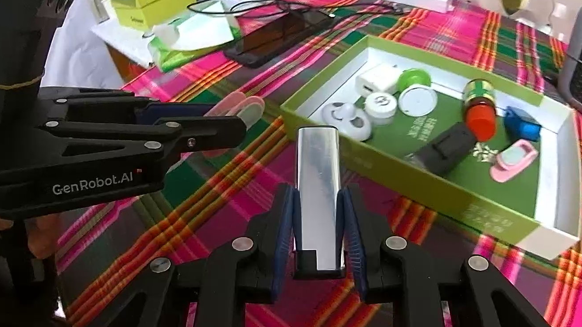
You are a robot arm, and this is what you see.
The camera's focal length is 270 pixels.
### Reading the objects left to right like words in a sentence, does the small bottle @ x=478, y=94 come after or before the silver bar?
After

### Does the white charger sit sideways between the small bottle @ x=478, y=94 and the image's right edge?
No

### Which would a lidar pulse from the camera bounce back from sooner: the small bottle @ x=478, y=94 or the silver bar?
The silver bar

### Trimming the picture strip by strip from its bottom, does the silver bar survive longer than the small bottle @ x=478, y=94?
No

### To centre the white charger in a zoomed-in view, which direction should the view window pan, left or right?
Right

